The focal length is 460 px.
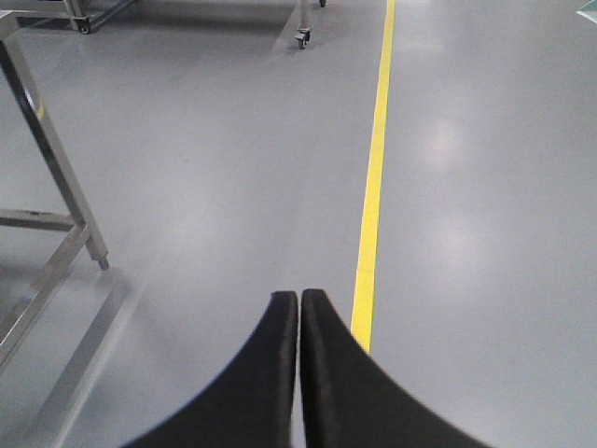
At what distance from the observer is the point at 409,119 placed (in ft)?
6.812

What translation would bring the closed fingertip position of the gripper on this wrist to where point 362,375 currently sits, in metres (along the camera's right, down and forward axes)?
(0.012, 0.003, -0.030)

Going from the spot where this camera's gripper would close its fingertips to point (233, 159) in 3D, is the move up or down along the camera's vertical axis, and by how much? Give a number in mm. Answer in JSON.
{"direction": "up", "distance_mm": 233}

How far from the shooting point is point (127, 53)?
2.747 m

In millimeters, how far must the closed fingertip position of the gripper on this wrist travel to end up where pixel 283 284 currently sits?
1249

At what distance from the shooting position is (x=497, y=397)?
1.075 m

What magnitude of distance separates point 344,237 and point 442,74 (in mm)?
1392

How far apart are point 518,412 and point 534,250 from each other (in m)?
0.547

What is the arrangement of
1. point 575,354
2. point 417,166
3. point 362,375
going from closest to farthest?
point 362,375, point 575,354, point 417,166

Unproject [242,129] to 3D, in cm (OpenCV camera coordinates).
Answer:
(-24.8, -35.6, 206.3)

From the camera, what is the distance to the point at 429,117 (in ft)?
6.866

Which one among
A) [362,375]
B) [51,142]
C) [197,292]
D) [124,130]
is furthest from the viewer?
[124,130]

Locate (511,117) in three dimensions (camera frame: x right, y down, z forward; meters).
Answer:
(0.946, -0.408, 2.065)

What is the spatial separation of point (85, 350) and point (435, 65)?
2.190 meters

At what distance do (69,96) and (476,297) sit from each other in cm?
211.5

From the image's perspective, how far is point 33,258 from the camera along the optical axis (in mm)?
1460

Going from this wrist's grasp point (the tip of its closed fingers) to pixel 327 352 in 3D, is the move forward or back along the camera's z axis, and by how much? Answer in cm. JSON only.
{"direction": "back", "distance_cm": 2.0}

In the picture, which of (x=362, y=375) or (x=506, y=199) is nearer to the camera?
(x=362, y=375)

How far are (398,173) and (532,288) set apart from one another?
0.644 meters

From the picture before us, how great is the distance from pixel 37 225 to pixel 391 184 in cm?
115.2

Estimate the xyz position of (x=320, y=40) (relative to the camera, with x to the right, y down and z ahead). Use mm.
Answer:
(135, -1041, 2863)

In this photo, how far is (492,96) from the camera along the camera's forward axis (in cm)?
221.8

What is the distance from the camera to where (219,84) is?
240.1 centimetres

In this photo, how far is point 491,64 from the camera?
2.520 metres

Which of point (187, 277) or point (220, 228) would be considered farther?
point (220, 228)

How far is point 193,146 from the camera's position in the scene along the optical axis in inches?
77.64

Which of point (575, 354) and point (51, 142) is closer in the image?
point (51, 142)
